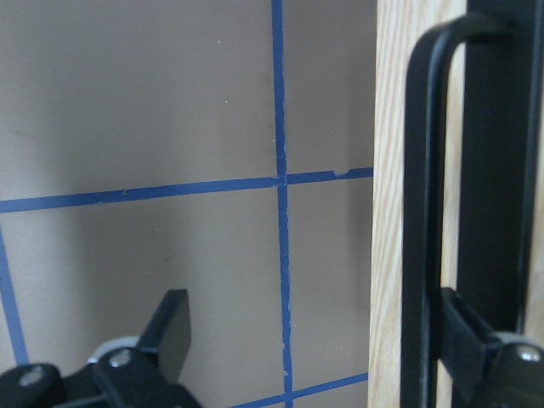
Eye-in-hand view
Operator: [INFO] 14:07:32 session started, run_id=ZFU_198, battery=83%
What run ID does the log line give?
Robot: ZFU_198
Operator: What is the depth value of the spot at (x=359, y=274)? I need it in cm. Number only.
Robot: 41.7
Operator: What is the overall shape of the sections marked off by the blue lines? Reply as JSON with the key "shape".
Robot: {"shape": "rectangular"}
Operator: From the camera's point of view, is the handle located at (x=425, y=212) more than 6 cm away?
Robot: Yes
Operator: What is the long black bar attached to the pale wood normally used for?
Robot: pulling something open
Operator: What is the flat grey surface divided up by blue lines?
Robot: It is a tiled surface with blue lines between the tiles.
